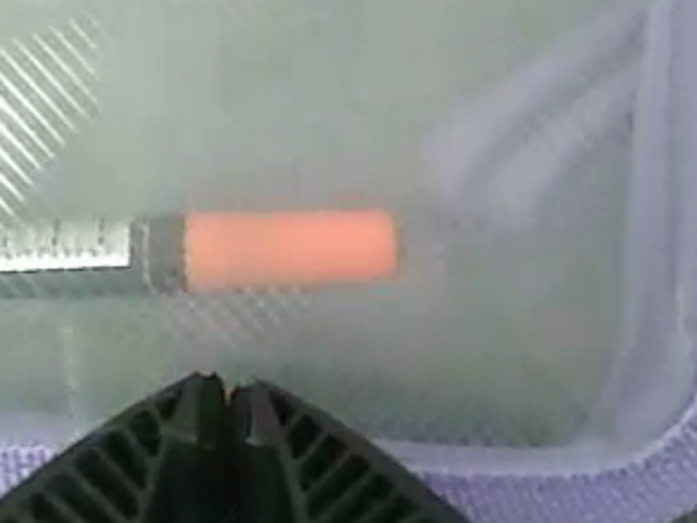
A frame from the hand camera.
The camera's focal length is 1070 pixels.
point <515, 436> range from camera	14 centimetres.
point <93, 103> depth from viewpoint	15 centimetres.
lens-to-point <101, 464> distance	11 centimetres.
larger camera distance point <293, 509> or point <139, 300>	Point <139, 300>.
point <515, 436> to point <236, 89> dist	6 centimetres.
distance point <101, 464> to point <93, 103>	6 centimetres.
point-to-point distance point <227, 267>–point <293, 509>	5 centimetres.
